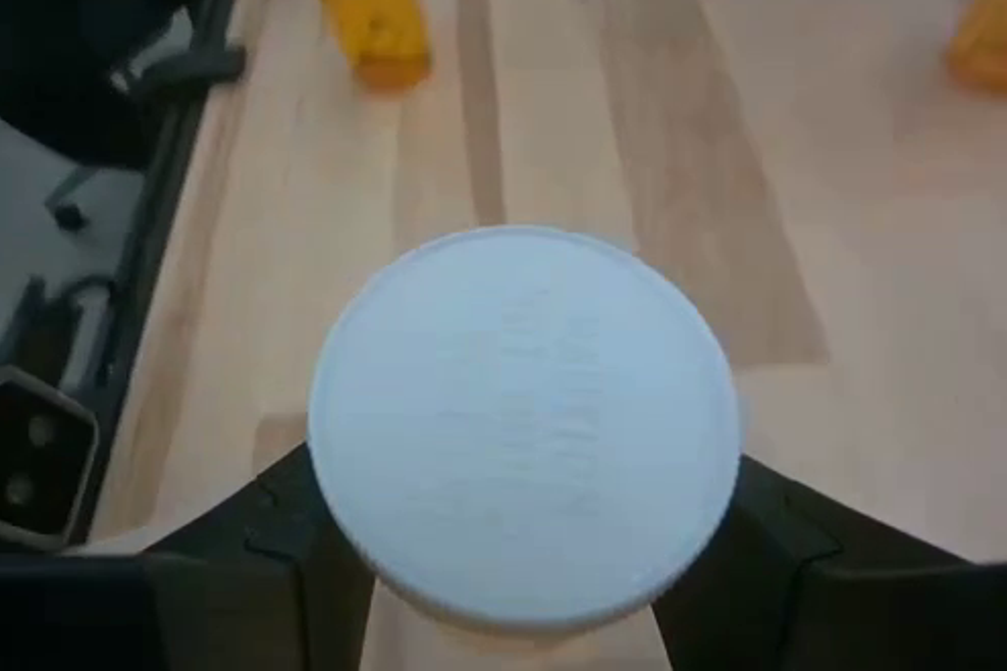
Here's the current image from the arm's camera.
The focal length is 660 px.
Depth estimate for the white cap at 524,406, please.
(A) 63 millimetres (B) 111 millimetres
Answer: A
need width of the white cap at 524,406
(A) 73 millimetres (B) 41 millimetres
Answer: B
